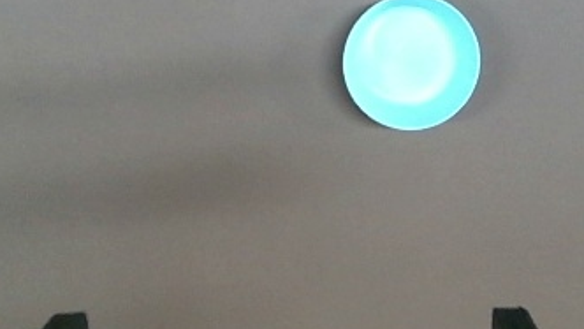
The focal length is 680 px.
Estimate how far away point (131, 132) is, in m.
0.642
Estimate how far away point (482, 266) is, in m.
0.668
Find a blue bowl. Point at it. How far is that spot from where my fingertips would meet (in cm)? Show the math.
Where the fingertips would meet: pixel (292, 321), depth ≈ 16.4 cm
Blue bowl: pixel (412, 62), depth ≈ 62.0 cm
Forward = object depth - fingertip depth = 62.0 - 16.4 = 45.6 cm
Right of the fingertips ≈ 7.9 cm
Down from the fingertips ≈ -6.9 cm
Distance = √(forward² + right² + down²) = √(45.6² + 7.9² + (-6.9)²) = 46.8 cm
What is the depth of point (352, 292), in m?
0.671
